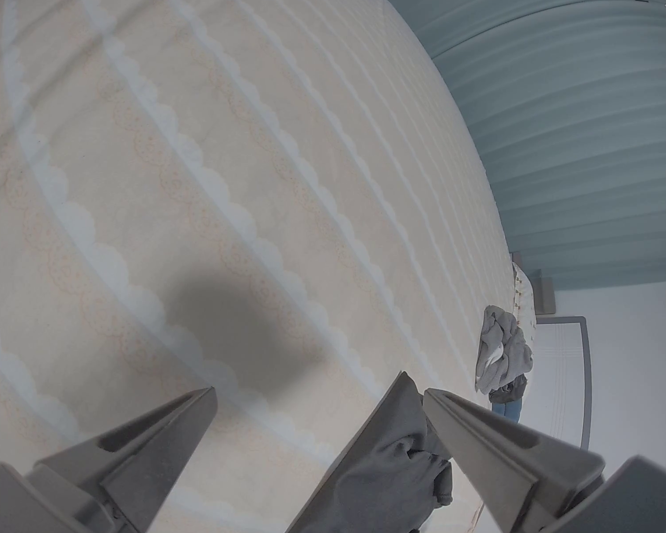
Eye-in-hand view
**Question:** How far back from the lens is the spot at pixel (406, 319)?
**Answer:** 255 millimeters

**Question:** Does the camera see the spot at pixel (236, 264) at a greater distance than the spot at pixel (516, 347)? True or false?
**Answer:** False

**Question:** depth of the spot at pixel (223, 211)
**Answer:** 133 millimeters

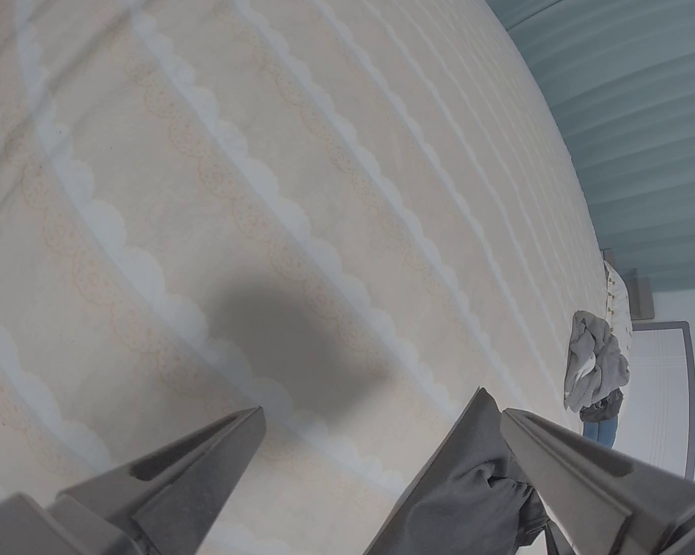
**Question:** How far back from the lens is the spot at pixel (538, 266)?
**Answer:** 342 millimeters

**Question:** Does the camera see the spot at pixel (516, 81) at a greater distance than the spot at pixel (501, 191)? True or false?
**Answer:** True

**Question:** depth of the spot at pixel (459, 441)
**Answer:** 186 millimeters

